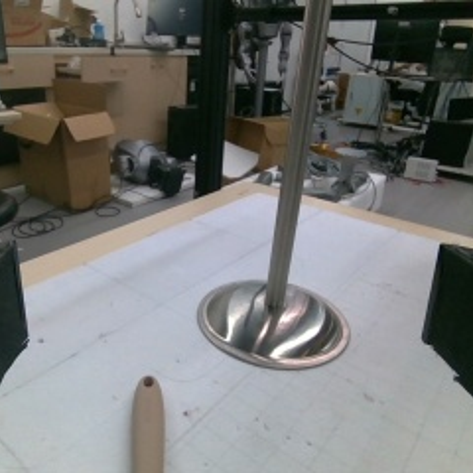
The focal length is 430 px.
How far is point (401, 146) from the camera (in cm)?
355.7
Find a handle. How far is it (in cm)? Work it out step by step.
Pixel: (148, 406)
Endpoints: (133, 424), (164, 424)
Apparent size = 164 - 133 = 31 px
Actual size ~ 2.2 cm
Distance from the camera = focal length * actual size / apparent size = 430 * 2.2 / 31 = 30.5 cm
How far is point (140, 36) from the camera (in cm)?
368.7
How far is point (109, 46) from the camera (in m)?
3.10
